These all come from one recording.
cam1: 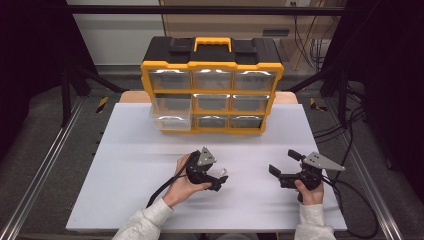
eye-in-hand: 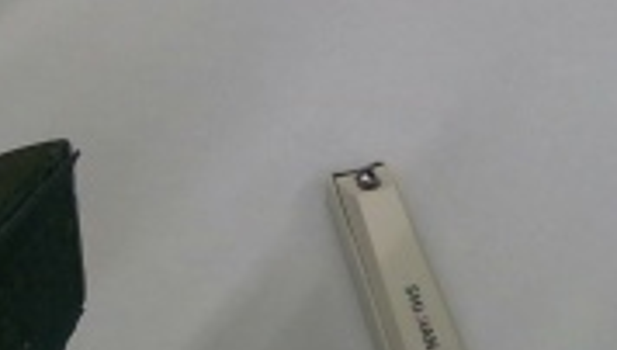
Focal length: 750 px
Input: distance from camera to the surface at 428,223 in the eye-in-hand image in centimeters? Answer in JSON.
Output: {"answer_cm": 15.3}
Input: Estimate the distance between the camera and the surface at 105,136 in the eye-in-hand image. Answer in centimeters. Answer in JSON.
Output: {"answer_cm": 16.2}
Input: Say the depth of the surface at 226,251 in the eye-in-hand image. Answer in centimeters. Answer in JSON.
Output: {"answer_cm": 15.0}
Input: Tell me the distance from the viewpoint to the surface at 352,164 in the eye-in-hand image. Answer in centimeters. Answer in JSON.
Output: {"answer_cm": 16.0}
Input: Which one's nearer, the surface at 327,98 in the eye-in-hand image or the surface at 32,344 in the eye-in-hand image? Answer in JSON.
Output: {"answer": "surface at 32,344 in the eye-in-hand image"}
